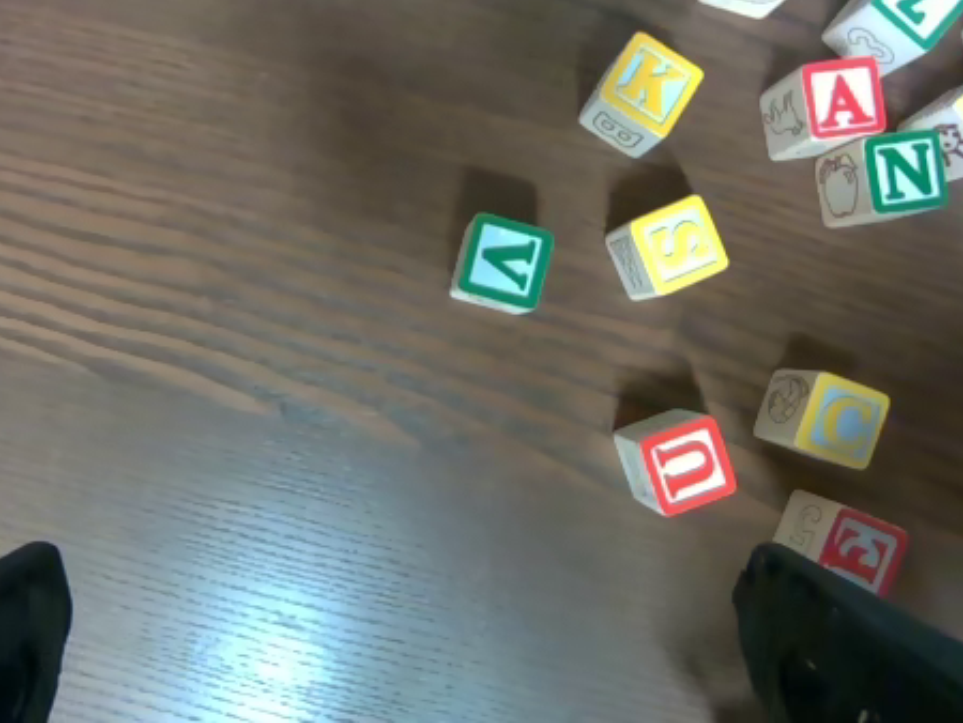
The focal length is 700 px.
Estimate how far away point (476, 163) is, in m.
0.289
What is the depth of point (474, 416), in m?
0.286
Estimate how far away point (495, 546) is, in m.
0.285
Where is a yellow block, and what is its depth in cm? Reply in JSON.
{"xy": [651, 82], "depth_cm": 26.0}
